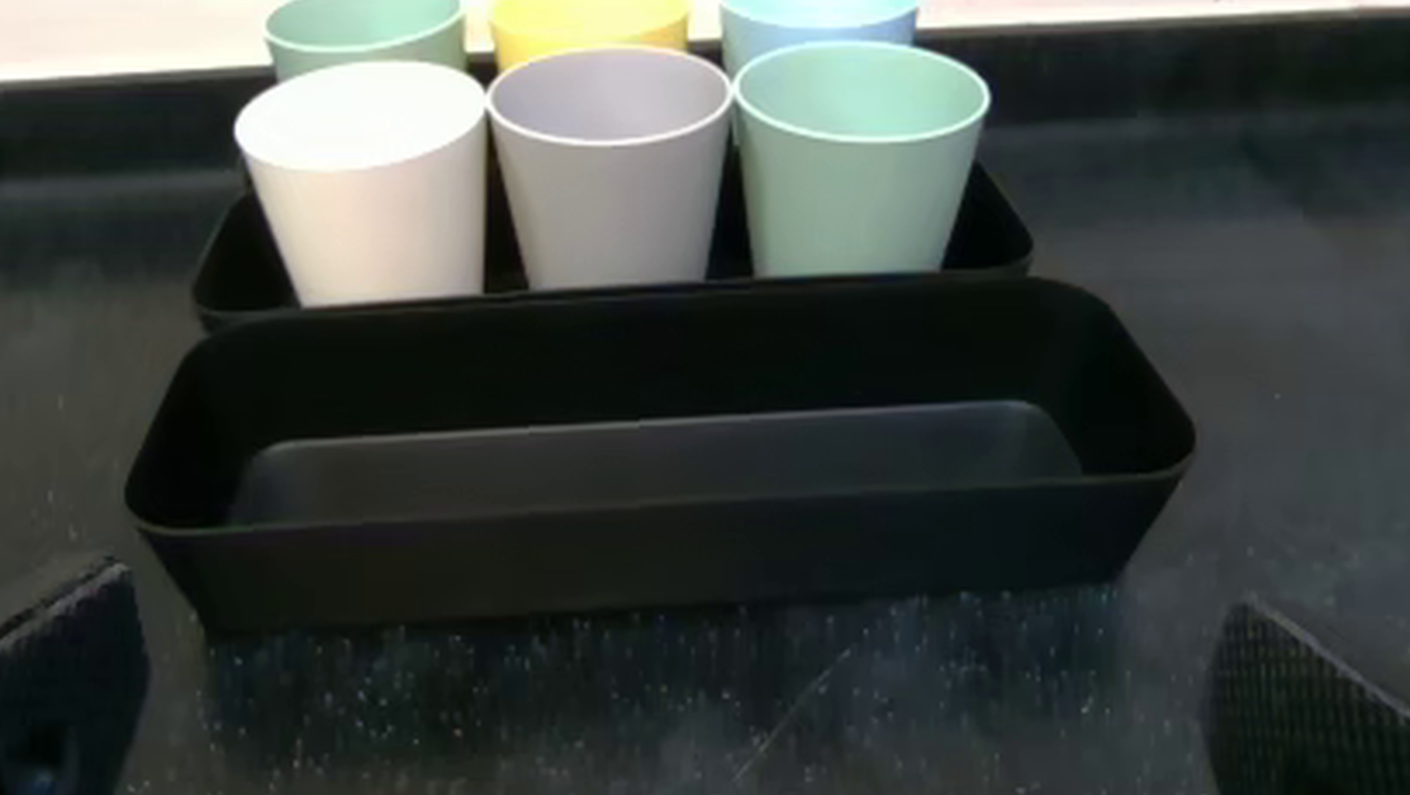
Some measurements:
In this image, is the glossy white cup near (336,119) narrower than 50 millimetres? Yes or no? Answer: no
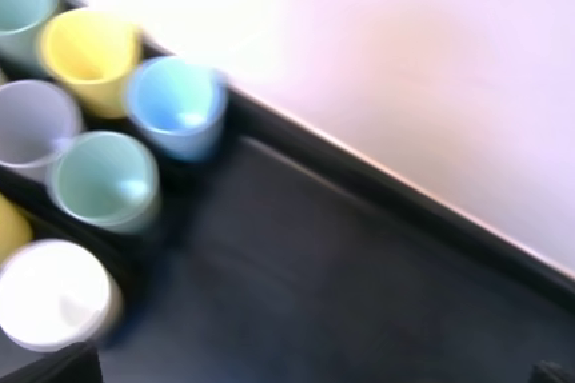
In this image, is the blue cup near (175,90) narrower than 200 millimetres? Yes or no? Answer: yes
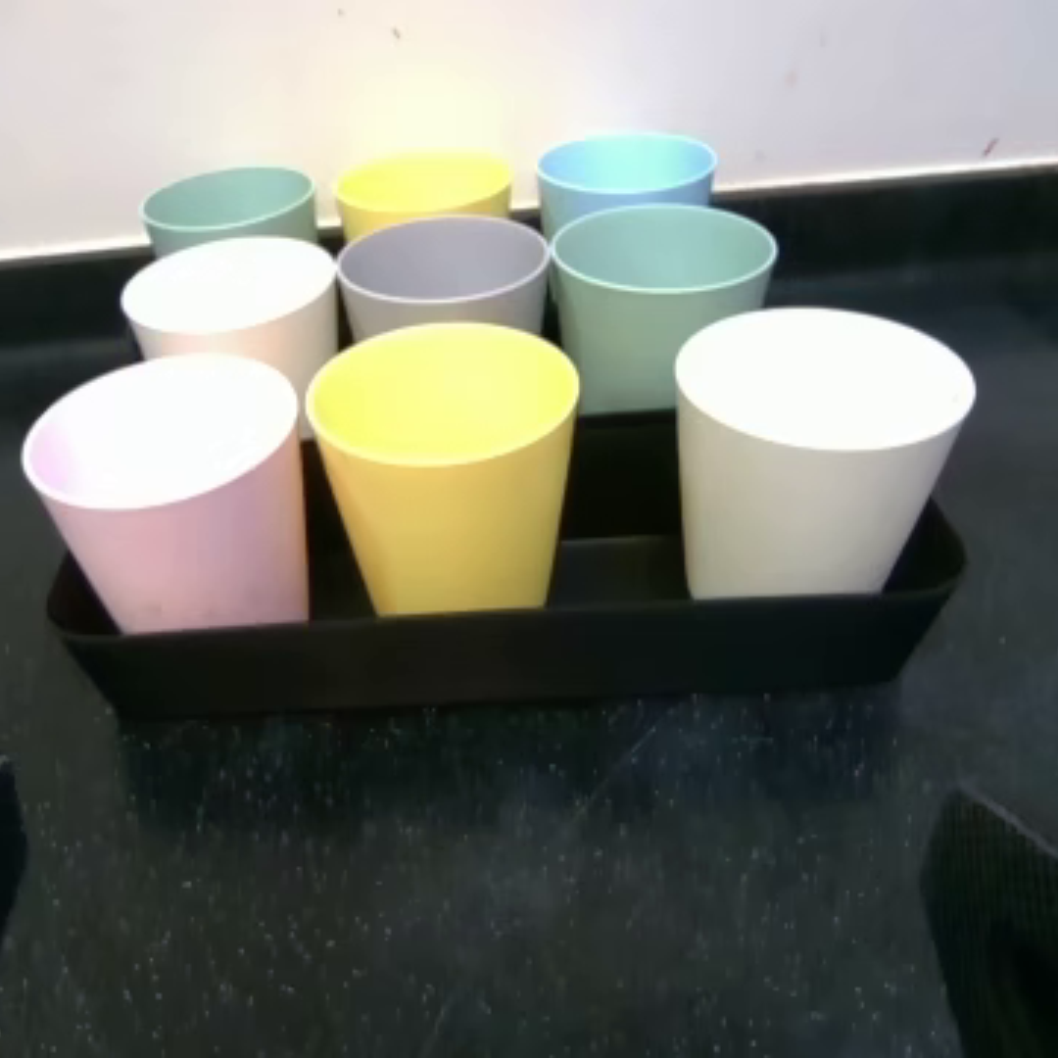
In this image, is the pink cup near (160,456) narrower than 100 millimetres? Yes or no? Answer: yes
